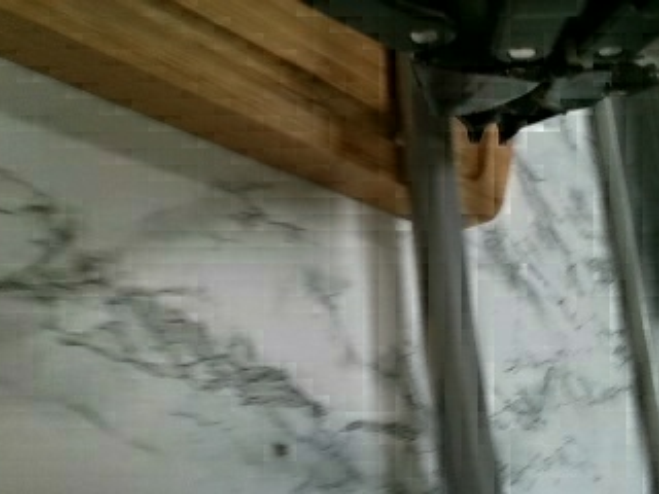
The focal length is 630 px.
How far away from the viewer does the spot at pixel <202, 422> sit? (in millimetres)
169 millimetres

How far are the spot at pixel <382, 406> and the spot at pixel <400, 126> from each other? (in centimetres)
9.3 centimetres

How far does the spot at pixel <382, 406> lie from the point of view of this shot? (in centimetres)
20.8 centimetres

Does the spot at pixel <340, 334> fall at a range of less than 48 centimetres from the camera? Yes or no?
yes

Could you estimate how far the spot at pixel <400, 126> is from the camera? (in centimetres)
21.1 centimetres

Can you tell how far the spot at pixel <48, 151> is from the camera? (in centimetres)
16.1 centimetres

